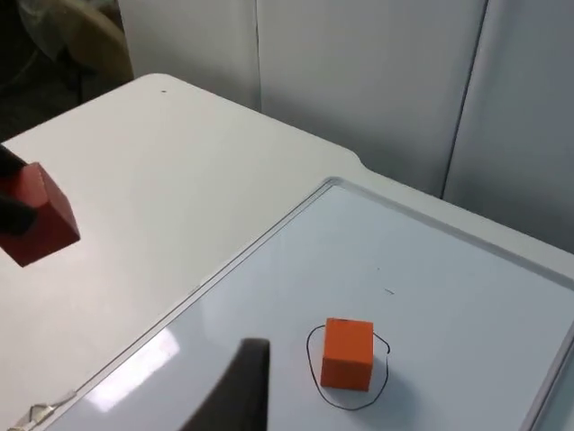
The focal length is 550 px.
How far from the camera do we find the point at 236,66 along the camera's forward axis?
1048 millimetres

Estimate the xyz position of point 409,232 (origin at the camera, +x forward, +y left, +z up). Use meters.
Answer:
(0.742, -0.165, -0.023)

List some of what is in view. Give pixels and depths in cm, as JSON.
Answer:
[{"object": "red cube", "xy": [40, 215], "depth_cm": 39.7}]

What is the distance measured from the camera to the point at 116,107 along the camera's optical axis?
101.3 centimetres

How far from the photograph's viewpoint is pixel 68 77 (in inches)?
85.80

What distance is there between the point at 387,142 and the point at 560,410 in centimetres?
48.4

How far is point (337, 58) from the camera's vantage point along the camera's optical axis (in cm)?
87.9

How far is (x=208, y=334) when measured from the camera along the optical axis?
24.30 inches

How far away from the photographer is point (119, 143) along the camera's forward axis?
92.2 centimetres

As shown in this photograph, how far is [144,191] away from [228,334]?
304 millimetres

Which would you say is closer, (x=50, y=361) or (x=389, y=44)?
(x=50, y=361)

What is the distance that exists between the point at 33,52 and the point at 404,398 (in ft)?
8.355

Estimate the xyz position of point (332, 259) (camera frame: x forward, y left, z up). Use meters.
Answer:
(0.703, -0.058, -0.056)

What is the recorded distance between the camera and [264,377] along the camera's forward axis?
0.100 metres

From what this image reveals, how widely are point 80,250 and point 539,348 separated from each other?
57.0 cm

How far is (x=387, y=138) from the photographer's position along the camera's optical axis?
896mm

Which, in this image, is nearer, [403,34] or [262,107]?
[403,34]

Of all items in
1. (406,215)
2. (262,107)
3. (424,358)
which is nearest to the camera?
(424,358)
